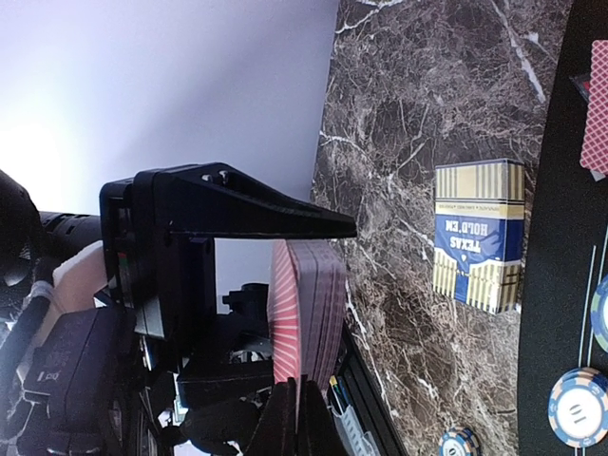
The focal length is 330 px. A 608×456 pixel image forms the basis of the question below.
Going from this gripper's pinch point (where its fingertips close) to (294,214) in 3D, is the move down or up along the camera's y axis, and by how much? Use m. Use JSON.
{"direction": "up", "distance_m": 0.057}

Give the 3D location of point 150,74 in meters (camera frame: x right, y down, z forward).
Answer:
(-0.226, -0.241, 0.437)

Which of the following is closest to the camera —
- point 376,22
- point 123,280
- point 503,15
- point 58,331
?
point 58,331

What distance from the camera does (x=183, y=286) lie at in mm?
140

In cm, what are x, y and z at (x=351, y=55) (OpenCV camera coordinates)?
(7.4, -22.4, 37.7)

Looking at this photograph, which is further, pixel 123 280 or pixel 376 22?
pixel 376 22

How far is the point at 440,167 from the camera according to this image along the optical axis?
0.688 ft

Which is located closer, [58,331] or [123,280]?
[58,331]

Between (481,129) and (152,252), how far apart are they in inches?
8.27

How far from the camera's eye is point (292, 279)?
4.18 inches

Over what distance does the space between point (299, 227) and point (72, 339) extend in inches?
3.42

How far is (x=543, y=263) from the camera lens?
0.473 ft

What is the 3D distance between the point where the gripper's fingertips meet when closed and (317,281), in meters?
0.037

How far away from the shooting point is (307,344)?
0.332ft

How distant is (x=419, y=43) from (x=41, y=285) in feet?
1.019

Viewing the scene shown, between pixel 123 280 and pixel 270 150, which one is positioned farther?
pixel 270 150

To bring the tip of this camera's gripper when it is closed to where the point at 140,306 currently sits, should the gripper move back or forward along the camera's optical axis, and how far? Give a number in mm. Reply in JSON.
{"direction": "forward", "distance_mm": 26}

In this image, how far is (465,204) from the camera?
187 mm

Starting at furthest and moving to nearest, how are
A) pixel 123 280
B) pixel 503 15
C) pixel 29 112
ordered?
pixel 29 112, pixel 503 15, pixel 123 280

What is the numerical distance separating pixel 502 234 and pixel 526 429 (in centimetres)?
12.5

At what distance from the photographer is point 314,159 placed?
0.573 metres

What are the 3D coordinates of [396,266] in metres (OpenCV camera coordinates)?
(0.098, 0.037, 0.302)

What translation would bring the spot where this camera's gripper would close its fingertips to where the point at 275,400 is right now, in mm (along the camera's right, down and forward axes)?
(-5, -7, -17)

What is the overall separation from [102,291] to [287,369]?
0.274 feet

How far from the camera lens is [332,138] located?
450 millimetres

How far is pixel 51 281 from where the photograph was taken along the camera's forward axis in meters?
0.086

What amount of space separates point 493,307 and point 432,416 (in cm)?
13.7
